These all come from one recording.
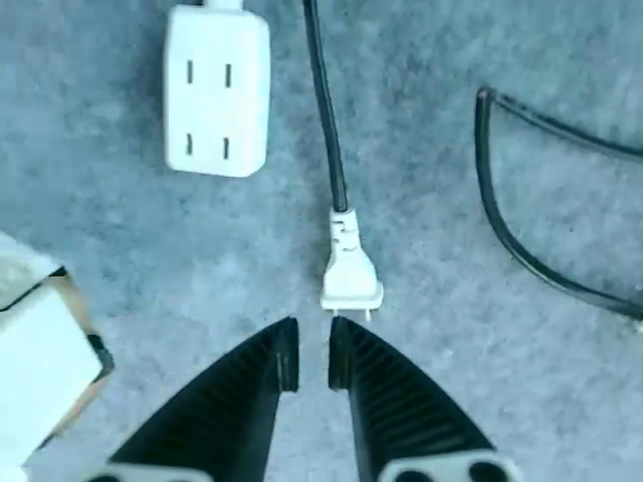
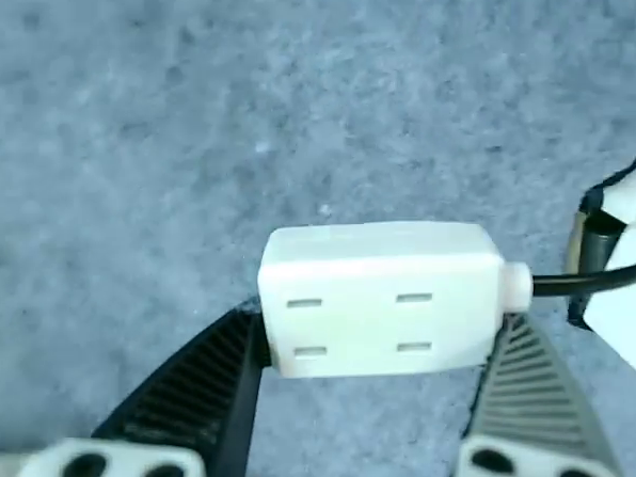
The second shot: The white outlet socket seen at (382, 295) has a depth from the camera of 10 cm.
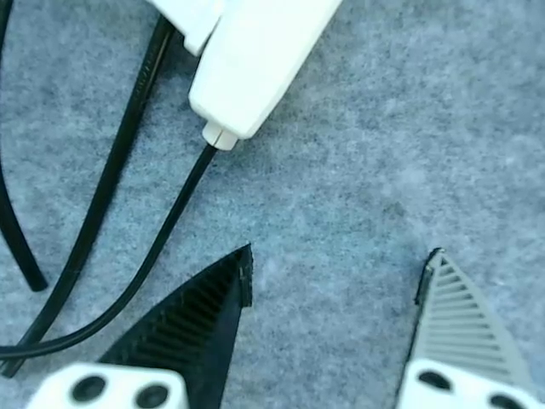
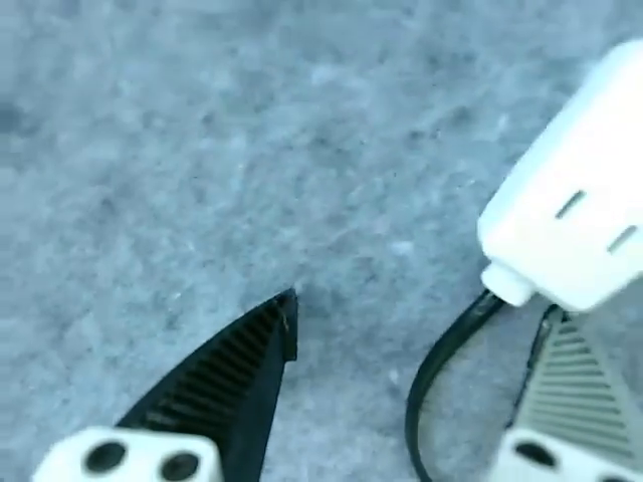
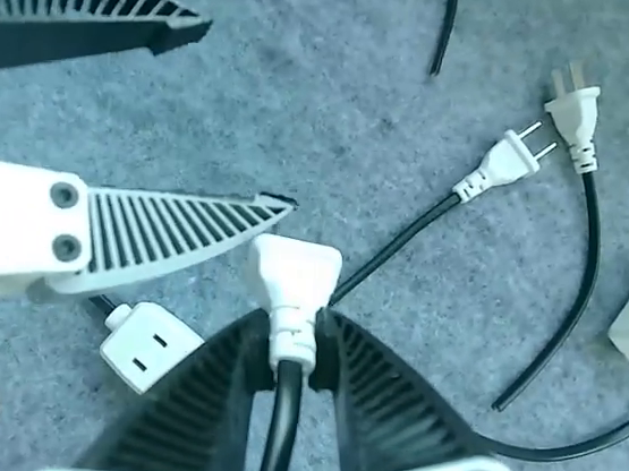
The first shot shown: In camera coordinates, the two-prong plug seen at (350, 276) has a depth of 17 cm.
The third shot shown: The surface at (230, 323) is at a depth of 10 cm.
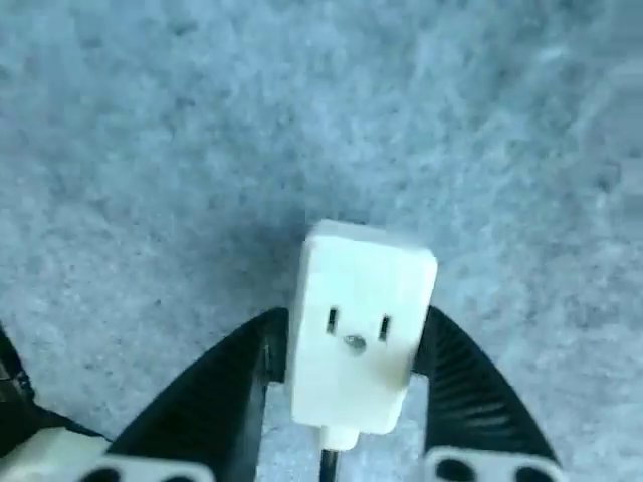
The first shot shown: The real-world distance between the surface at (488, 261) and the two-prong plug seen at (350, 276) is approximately 5 cm.
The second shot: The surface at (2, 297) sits 17 cm from the camera.
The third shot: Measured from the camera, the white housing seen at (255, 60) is 9 cm away.
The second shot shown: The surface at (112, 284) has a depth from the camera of 17 cm.
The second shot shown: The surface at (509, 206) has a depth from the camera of 18 cm.
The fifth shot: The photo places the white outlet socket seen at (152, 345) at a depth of 21 cm.
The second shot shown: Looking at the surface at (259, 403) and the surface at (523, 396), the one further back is the surface at (259, 403).
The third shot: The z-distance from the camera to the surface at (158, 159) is 12 cm.
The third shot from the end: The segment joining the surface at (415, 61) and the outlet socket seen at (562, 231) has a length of 5 cm.
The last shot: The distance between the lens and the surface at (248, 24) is 10 cm.
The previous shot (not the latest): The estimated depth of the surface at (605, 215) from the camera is 24 cm.
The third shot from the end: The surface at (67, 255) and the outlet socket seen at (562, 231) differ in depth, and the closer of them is the outlet socket seen at (562, 231).
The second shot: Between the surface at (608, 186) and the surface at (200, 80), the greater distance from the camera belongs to the surface at (608, 186).
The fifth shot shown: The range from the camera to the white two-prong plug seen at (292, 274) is 12 cm.
